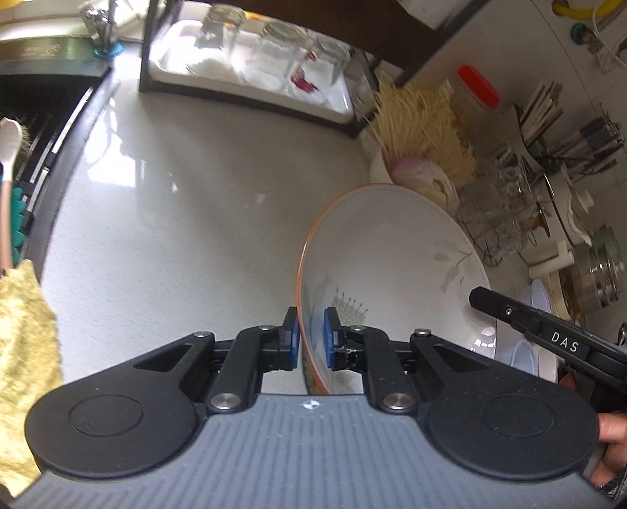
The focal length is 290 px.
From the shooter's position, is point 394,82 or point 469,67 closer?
point 394,82

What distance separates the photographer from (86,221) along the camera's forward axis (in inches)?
7.70

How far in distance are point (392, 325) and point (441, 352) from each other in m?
0.12

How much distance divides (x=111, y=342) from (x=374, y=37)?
0.43m

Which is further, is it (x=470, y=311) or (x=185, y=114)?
(x=185, y=114)

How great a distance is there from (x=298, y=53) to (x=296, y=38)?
0.075ft

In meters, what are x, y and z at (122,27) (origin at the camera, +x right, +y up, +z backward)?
(-0.265, 0.304, -0.256)

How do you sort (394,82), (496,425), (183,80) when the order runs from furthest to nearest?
(394,82), (183,80), (496,425)

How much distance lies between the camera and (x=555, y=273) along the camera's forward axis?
1.742ft

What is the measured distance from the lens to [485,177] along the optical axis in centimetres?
39.5

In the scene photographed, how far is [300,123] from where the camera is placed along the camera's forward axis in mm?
353

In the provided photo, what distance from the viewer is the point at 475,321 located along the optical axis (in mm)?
214

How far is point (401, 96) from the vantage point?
0.935ft

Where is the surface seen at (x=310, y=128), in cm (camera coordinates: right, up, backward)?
(-0.3, 15.1, -35.8)

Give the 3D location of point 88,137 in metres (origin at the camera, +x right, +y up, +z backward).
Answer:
(-0.226, 0.109, -0.216)

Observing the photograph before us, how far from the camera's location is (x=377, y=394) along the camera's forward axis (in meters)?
0.06

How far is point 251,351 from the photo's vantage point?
8.4cm

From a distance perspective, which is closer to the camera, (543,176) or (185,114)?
(185,114)

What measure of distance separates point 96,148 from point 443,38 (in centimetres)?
37.6

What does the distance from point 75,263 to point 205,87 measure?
23.4 cm

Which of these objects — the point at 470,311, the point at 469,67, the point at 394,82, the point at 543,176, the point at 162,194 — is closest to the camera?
the point at 470,311

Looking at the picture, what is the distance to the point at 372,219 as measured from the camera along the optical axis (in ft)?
0.66

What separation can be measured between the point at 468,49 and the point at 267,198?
43.2cm
